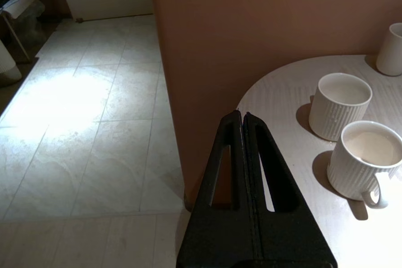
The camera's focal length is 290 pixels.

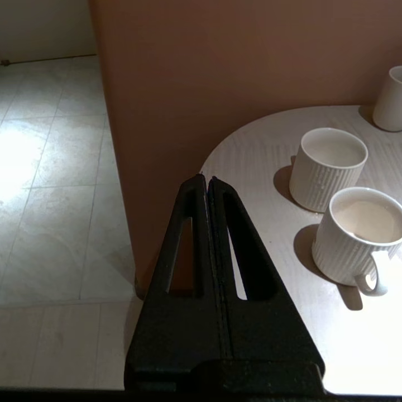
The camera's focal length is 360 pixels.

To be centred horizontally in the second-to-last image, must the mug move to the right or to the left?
Left.

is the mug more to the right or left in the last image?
Right.

